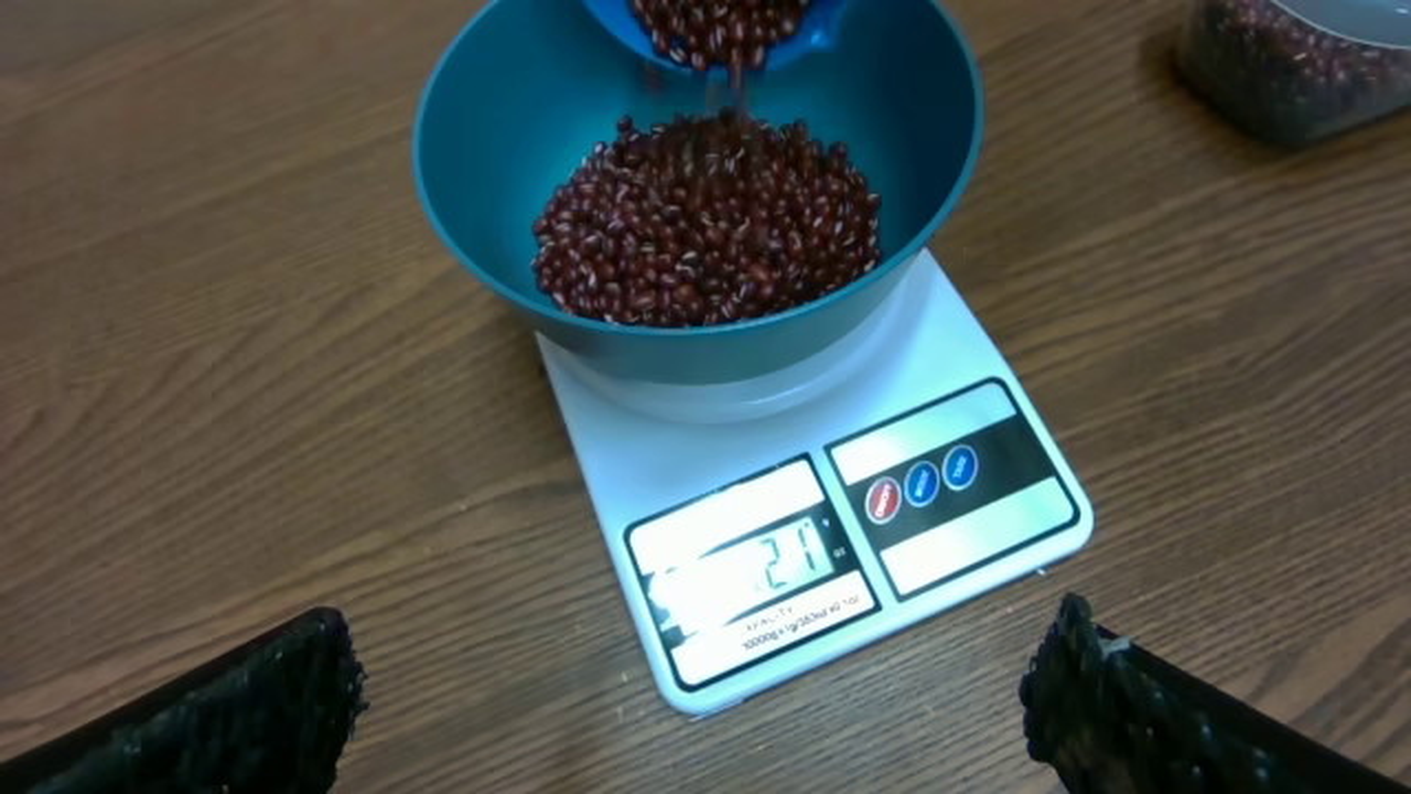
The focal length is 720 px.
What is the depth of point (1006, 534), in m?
0.230
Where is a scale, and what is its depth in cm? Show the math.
Location: (830, 495)
Endpoints: (605, 532), (1016, 378)
Apparent size = √((1016 − 605)² + (532 − 378)²) = 439 px
Real size ≈ 15.0 cm
Depth = focal length × real size / apparent size = 720 × 15.0 / 439 = 24.6 cm
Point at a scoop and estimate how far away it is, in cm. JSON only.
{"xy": [816, 36], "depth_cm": 25.0}
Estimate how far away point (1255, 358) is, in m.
0.267
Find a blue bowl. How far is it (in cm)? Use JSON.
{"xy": [536, 84], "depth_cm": 25.8}
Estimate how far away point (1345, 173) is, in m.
0.301
